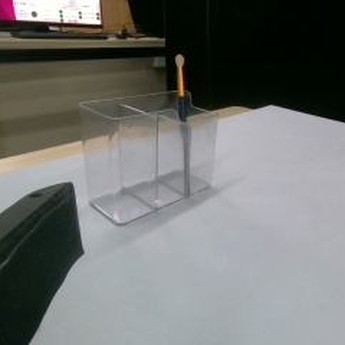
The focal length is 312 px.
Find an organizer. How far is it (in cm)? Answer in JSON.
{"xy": [147, 158], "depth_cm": 27.6}
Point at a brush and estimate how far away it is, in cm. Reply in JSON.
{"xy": [181, 94], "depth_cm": 34.3}
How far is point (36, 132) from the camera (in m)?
1.459
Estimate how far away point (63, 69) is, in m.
1.455
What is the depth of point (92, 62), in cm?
154.7
